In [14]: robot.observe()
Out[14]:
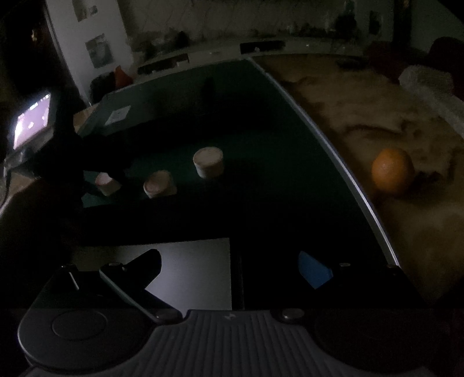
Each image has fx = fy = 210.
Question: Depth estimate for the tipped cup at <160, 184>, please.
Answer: Approximately 10.4 inches.

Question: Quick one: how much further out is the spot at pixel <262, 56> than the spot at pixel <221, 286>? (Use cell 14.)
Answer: Approximately 55.9 inches.

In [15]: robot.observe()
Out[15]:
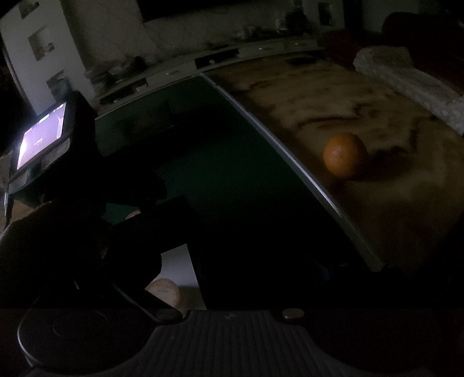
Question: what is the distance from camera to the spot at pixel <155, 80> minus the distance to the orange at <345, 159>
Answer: Approximately 54.0 inches.

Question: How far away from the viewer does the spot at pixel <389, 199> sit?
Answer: Approximately 9.4 inches.

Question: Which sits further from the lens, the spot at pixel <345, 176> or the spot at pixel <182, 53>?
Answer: The spot at pixel <182, 53>.

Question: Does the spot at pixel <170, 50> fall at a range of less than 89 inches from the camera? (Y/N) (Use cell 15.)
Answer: Y.

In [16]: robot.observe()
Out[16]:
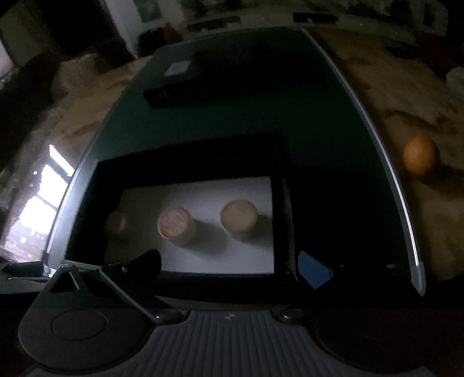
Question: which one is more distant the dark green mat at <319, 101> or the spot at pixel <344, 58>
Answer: The spot at pixel <344, 58>.

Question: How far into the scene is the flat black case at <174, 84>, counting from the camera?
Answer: Approximately 14.6 inches.

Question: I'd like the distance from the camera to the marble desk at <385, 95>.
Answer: Approximately 13.6 inches.

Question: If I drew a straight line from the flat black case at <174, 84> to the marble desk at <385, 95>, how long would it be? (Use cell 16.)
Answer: Approximately 17.8 inches.

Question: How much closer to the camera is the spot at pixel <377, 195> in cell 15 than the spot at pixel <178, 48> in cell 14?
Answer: 51.6 inches.

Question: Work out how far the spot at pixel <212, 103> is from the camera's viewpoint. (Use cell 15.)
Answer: Approximately 19.3 inches.

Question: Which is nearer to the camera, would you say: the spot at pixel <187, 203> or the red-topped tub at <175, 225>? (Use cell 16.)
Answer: The red-topped tub at <175, 225>.

